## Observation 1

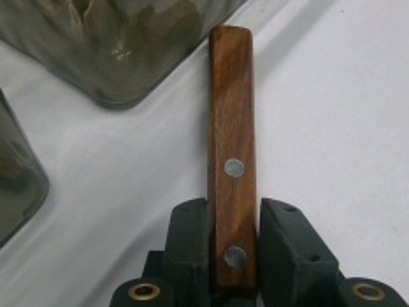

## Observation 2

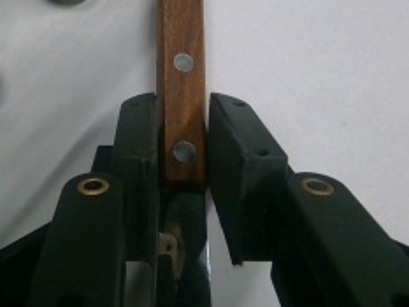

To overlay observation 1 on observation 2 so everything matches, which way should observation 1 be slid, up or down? Up
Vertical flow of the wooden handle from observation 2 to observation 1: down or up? Down
